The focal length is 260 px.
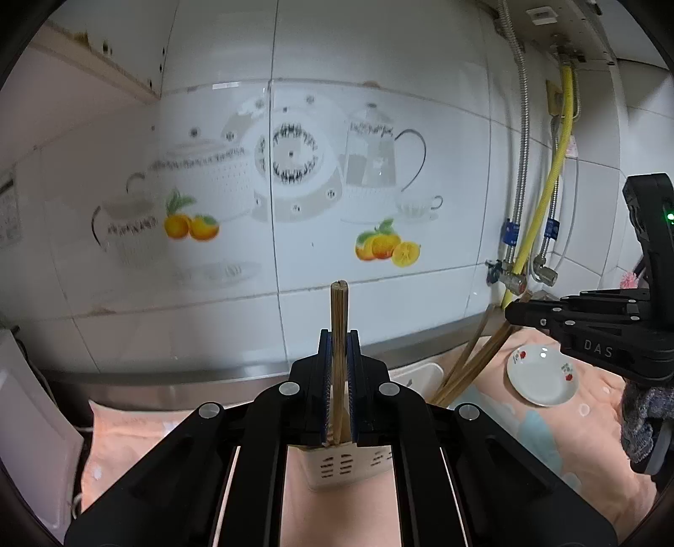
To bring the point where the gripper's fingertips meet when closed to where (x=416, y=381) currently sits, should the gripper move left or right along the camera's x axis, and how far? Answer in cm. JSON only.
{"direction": "right", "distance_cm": 10.2}

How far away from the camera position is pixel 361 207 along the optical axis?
0.306 m

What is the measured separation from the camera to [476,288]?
0.436 metres

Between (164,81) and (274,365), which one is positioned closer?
(164,81)

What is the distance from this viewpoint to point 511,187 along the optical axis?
1.229ft

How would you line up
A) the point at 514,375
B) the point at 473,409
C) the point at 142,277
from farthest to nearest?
the point at 514,375, the point at 142,277, the point at 473,409

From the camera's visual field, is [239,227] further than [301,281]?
No

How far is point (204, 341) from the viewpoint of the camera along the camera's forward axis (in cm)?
30.6

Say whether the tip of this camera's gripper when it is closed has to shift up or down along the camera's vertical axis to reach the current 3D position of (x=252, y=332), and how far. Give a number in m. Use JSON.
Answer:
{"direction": "down", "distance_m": 0.045}

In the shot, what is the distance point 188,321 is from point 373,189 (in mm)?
286

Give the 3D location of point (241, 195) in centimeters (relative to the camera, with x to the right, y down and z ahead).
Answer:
(-10.5, -8.2, 25.6)

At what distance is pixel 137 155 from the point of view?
0.642 ft

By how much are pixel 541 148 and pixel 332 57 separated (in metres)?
0.451

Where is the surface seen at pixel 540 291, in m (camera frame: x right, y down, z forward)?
(0.532, 0.051, 0.535)

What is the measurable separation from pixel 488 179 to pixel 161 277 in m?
0.488

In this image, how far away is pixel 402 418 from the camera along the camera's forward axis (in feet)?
0.212

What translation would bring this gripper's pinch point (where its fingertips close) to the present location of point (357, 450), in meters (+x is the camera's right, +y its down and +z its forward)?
(0.019, 0.149, 0.091)

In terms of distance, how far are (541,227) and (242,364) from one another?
0.607 meters

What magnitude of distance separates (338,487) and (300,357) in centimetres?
20.3

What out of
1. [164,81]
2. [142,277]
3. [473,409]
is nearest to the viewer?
[473,409]

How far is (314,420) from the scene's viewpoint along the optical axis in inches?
2.71

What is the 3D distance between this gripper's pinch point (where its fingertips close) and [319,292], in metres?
0.204

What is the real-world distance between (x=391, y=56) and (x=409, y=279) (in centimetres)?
31.4

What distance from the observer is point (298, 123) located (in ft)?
0.803

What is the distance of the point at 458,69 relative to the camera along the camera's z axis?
26.4 cm

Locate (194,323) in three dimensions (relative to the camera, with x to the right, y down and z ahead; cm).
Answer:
(-18.6, 6.6, 29.2)
